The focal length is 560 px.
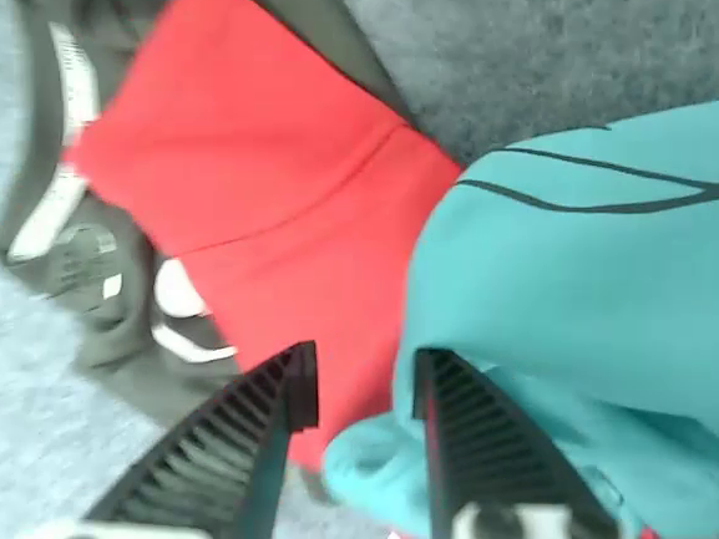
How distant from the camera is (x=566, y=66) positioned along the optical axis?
7.90 inches

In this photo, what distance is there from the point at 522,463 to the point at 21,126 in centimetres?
24.0

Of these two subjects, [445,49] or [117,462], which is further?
[117,462]

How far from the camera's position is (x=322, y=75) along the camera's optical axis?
202mm

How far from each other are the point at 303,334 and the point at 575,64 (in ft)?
0.442

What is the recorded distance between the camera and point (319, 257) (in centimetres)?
18.9

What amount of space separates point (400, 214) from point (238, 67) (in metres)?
0.081

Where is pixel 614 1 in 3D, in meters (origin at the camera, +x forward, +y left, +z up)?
(0.194, -0.088, 0.092)

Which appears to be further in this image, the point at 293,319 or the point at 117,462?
the point at 117,462

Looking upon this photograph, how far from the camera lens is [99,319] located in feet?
0.726

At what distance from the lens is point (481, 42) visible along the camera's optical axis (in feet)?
0.666

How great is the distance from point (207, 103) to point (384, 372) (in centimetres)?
11.4

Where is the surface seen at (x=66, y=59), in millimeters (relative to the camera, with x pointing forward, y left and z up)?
(218, 114, 82)

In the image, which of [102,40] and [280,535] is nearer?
[102,40]

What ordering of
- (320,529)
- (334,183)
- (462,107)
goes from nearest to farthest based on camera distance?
(334,183)
(462,107)
(320,529)

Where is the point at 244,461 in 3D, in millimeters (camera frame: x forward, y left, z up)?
(91, 18, -31)

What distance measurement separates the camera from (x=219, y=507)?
81 millimetres

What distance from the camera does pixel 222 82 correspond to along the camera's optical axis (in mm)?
202

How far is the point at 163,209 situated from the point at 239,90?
0.168 ft

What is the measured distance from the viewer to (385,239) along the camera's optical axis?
0.602 feet

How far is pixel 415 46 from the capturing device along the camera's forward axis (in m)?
0.207

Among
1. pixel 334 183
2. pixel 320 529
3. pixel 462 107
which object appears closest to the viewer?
pixel 334 183

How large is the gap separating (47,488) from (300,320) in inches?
7.06
